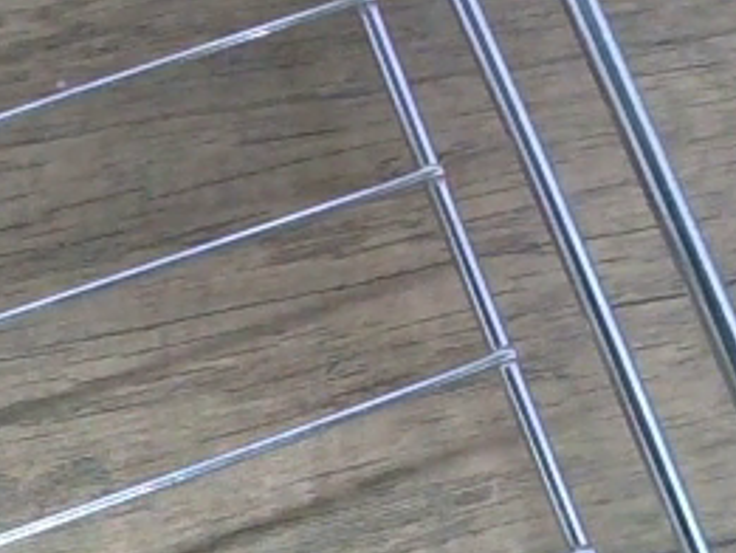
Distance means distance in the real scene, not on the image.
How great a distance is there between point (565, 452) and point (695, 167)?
55 millimetres

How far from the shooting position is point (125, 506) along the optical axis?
18.5cm

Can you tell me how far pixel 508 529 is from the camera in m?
0.192

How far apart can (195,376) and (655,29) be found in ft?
0.340

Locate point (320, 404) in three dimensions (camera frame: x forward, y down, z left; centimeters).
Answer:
(19.1, 2.1, 0.9)

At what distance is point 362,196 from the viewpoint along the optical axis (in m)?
0.195

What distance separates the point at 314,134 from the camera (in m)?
0.196

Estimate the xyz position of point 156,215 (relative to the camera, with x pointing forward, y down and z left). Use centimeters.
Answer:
(19.1, -1.1, 3.7)

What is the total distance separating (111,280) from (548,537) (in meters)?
0.085

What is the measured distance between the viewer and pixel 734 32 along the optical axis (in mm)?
206

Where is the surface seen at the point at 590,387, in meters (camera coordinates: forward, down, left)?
(0.196, 0.018, -0.037)

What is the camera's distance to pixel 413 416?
192mm

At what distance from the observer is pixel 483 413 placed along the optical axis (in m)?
0.194

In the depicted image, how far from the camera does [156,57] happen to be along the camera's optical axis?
0.194 metres

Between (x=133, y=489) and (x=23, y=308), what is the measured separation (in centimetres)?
3.6

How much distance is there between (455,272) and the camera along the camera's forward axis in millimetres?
196

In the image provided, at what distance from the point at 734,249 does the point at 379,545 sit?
0.263 feet

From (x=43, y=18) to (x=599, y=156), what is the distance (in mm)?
103
